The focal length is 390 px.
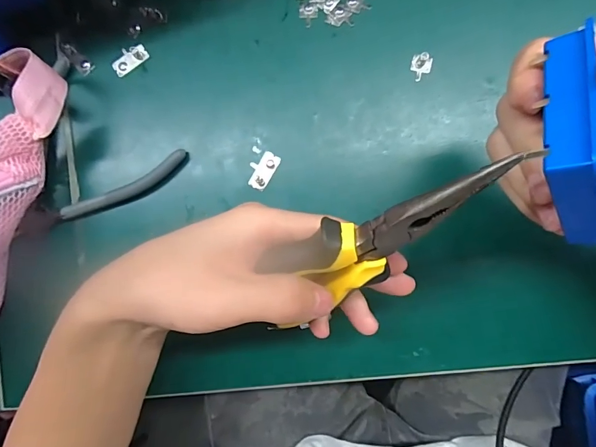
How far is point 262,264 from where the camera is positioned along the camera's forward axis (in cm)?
18.2

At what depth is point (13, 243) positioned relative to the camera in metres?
0.297

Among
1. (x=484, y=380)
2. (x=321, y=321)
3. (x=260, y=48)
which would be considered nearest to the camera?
(x=321, y=321)

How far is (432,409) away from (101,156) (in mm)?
409

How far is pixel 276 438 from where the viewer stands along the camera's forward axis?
0.389m

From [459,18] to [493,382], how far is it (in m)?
0.325

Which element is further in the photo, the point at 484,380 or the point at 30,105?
the point at 484,380

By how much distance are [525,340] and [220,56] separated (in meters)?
0.314

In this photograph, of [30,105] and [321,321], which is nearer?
[321,321]

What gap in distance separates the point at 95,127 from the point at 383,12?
246 millimetres

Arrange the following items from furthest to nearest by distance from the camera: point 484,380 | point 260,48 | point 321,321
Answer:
1. point 484,380
2. point 260,48
3. point 321,321

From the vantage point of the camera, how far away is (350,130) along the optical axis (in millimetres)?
299

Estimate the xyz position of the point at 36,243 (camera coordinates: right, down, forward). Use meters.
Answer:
(-0.203, 0.015, 0.304)

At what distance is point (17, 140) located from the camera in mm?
266

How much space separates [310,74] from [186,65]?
0.099 meters

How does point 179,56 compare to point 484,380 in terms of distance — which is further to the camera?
point 484,380

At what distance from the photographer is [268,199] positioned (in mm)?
299

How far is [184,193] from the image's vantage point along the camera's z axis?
304mm

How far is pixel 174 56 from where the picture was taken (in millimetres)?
308

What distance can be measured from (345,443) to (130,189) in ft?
1.077

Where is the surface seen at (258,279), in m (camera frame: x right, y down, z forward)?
(-0.018, 0.025, 0.179)

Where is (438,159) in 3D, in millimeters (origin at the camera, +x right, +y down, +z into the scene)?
(105, -48, 293)

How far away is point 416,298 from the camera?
0.294 meters
